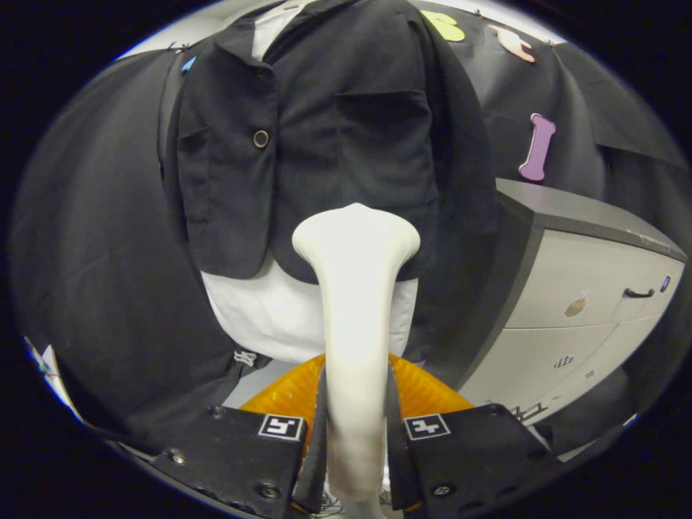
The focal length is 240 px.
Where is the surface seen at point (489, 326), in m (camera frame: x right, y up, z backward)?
(0.204, -0.110, -0.277)

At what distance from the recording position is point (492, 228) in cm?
25.0

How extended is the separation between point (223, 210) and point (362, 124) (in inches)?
7.98

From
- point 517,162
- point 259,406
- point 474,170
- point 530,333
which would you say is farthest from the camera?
point 517,162

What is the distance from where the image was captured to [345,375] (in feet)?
0.354

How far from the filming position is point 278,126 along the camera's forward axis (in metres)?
0.219

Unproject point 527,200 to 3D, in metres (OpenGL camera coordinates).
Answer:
(0.220, 0.084, -0.214)

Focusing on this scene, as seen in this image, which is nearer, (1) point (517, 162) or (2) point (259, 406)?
(2) point (259, 406)

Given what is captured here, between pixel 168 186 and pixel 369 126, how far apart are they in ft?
1.045

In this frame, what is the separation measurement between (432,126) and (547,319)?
1.108ft

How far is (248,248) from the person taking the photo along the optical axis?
27.6 cm

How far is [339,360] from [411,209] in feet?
0.615

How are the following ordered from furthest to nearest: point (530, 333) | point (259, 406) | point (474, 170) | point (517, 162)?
point (517, 162)
point (530, 333)
point (474, 170)
point (259, 406)

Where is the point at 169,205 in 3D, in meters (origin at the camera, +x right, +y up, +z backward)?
(-0.286, 0.099, -0.289)

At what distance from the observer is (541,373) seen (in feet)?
0.979

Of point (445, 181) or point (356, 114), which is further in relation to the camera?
point (445, 181)

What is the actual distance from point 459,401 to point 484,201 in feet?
0.832

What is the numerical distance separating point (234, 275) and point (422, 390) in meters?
0.288

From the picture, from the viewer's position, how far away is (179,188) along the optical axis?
28.2 centimetres

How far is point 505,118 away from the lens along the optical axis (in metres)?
0.483

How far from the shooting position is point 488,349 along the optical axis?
11.49 inches

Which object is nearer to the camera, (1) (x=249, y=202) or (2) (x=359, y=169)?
(2) (x=359, y=169)

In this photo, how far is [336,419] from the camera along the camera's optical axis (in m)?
0.091
